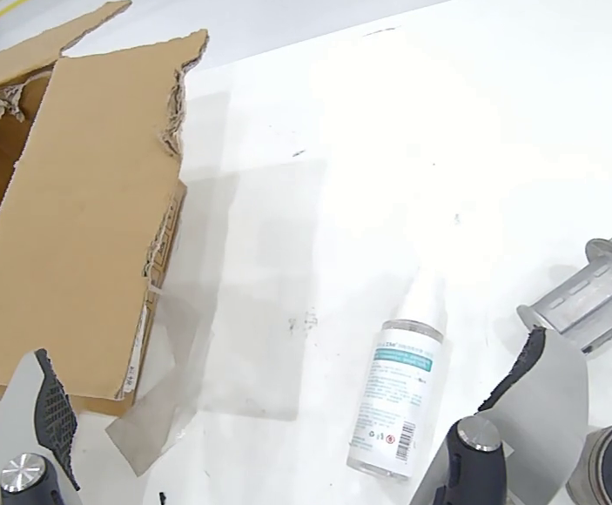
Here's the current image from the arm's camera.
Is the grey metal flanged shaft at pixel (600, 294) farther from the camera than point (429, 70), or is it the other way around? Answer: point (429, 70)
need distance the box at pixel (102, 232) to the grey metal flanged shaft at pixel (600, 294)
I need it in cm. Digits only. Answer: 26.9
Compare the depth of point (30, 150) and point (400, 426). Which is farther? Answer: point (30, 150)
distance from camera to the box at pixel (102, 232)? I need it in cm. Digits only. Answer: 22.2
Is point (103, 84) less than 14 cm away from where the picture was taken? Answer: no
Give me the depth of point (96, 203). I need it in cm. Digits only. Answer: 23.3
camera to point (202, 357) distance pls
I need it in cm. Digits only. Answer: 34.0
